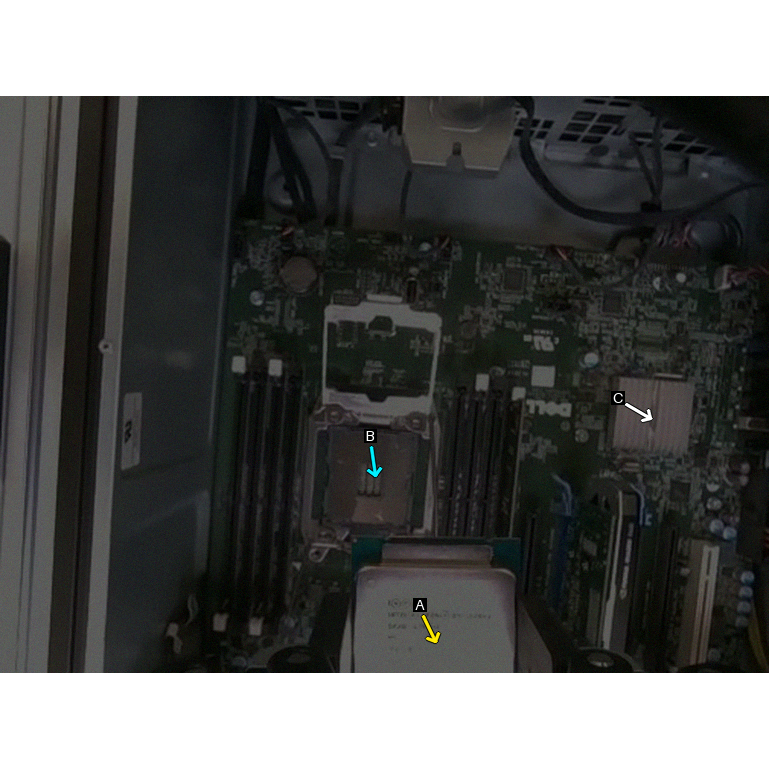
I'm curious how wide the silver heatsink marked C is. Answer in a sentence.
To grasp the silver heatsink marked C, the gripper must open about 4.8 centimeters.
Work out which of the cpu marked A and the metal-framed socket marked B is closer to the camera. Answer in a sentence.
Weighing the cpu marked A against the metal-framed socket marked B for camera distance, the nearer is the cpu.
